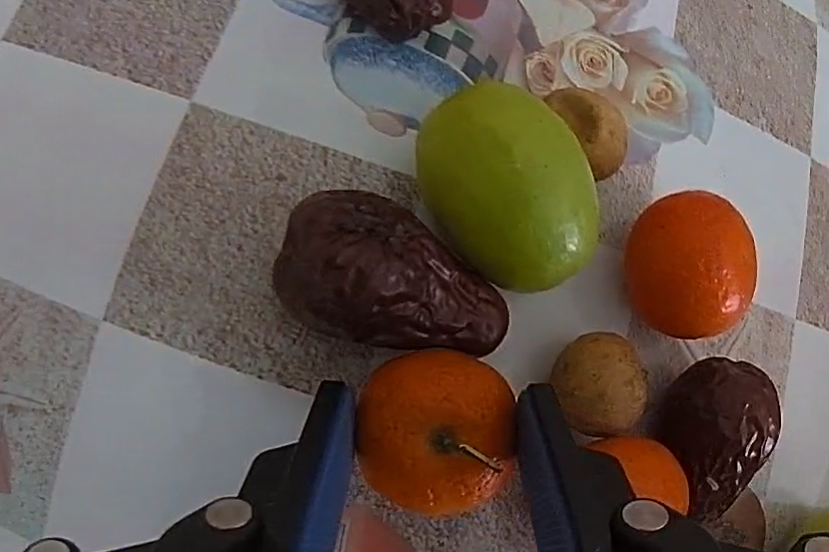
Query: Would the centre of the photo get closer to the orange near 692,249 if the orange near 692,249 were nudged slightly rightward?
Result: no
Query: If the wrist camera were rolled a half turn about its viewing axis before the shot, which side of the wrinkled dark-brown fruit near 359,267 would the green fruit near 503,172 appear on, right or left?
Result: left
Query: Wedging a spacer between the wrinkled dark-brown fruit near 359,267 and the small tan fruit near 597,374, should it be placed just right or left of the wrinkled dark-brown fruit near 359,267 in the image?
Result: right
